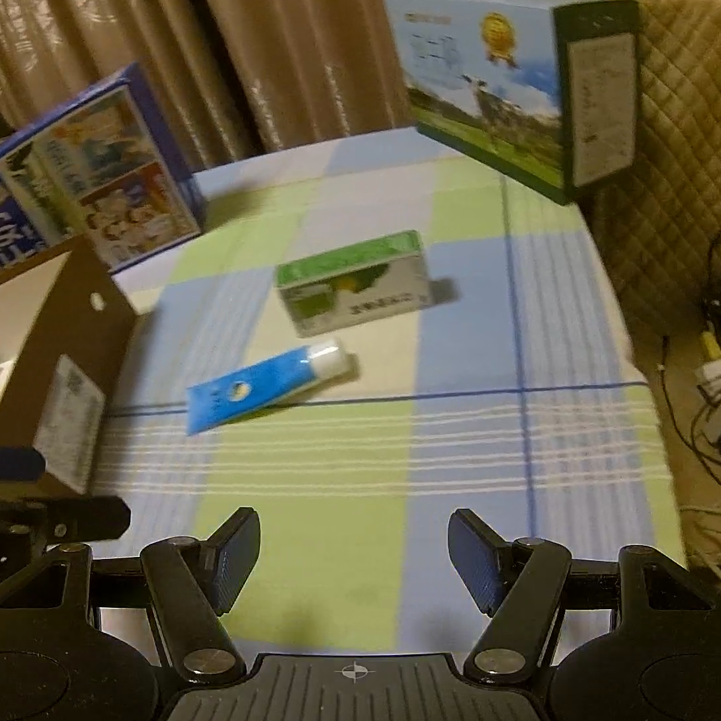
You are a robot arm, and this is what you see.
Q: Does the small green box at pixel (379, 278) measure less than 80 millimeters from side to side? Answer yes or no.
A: Yes
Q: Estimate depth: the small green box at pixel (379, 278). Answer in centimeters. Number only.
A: 36.6
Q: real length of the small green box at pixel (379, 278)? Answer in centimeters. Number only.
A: 11.2
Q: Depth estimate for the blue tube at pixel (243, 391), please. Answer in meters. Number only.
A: 0.379
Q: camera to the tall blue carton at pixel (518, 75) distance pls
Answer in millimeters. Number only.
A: 360
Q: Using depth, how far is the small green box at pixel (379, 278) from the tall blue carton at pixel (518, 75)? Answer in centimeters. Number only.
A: 24.0
